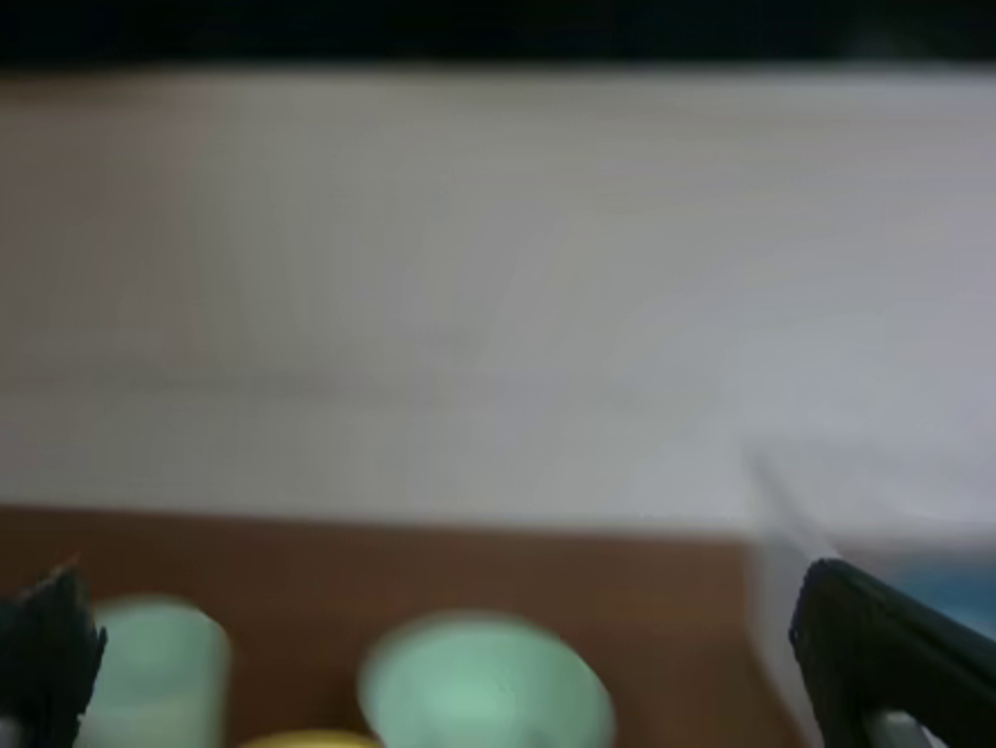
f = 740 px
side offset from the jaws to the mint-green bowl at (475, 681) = 1.3 centimeters to the right.
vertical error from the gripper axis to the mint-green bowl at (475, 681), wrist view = 29.1 centimeters down.
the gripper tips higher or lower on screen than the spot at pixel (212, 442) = Lower.
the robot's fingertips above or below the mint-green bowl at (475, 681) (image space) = Above.
